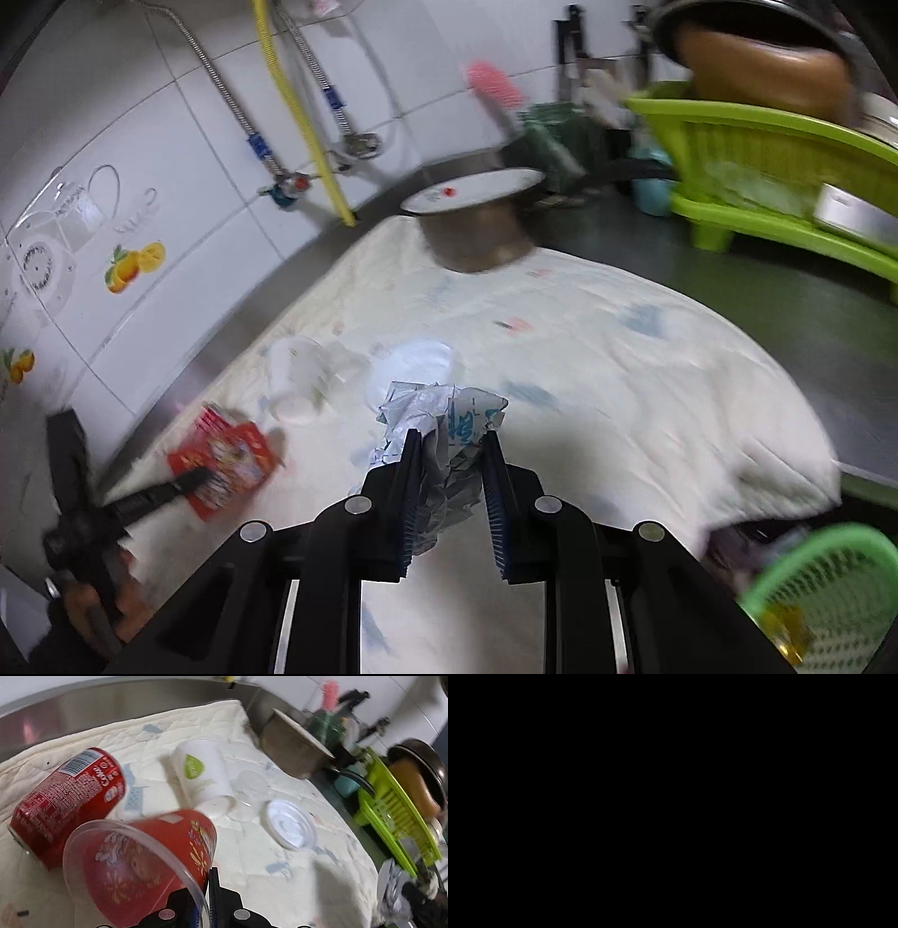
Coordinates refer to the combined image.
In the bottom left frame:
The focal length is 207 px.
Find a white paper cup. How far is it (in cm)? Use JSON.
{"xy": [203, 776], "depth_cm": 22.2}
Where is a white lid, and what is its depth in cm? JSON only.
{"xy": [290, 822], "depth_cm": 32.3}
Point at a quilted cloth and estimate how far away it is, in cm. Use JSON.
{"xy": [287, 899], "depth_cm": 22.7}
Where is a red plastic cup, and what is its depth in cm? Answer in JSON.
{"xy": [136, 863], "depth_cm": 15.1}
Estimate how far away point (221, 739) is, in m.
0.406
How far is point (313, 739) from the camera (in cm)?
47.5
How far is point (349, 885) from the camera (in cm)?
28.9
